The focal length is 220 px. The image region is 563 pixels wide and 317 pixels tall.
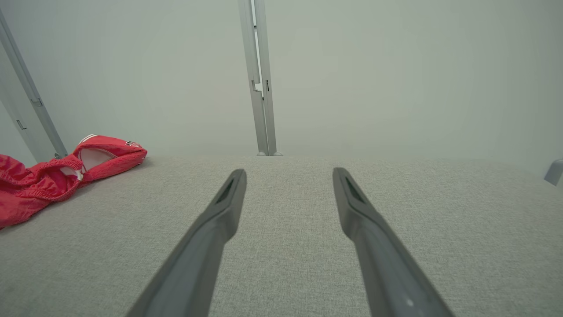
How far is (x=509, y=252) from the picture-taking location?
23.1 centimetres

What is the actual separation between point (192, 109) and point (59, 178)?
0.488 m

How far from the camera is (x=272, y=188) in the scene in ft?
1.208

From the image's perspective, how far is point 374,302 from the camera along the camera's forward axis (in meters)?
0.063

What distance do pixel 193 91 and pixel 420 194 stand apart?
76.0 centimetres

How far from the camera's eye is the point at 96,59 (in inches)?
31.35

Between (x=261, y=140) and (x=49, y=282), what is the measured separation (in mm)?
657

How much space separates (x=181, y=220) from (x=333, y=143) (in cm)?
58.7

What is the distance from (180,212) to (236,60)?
55.8 cm

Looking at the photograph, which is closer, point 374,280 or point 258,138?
point 374,280

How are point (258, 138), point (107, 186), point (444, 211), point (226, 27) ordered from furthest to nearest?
1. point (258, 138)
2. point (226, 27)
3. point (107, 186)
4. point (444, 211)

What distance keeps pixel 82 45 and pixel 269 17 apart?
0.730 meters

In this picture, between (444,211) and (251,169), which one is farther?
(251,169)

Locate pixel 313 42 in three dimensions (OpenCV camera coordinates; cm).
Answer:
(9.6, -34.4, 64.9)

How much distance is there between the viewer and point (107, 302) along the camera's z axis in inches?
8.44

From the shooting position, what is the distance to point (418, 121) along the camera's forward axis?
68.6cm

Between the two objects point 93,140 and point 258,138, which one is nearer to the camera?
point 93,140

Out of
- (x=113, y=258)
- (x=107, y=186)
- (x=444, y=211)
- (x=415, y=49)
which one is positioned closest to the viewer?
(x=113, y=258)

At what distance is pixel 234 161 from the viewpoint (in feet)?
1.612

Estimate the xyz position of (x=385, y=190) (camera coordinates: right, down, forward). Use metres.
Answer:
(0.165, 0.053, 0.344)

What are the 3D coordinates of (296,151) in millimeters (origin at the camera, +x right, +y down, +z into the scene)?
(58, -22, 817)

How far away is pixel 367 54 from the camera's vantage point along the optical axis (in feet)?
2.079

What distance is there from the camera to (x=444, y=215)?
289 millimetres
